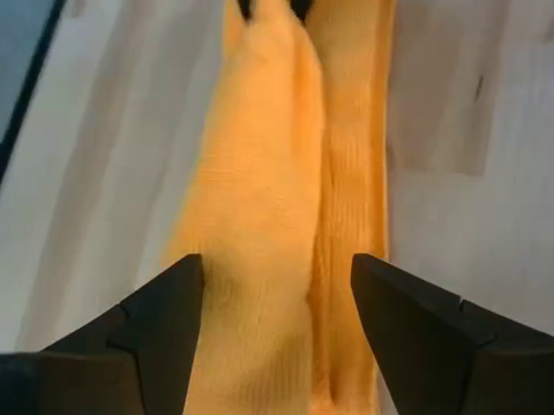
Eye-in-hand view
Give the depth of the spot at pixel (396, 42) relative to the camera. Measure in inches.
6.0 inches
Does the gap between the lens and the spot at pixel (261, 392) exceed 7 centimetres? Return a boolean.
True
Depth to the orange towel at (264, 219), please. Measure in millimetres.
122 millimetres
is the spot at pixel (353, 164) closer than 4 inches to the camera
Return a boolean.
False
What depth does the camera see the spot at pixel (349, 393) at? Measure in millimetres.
122 millimetres
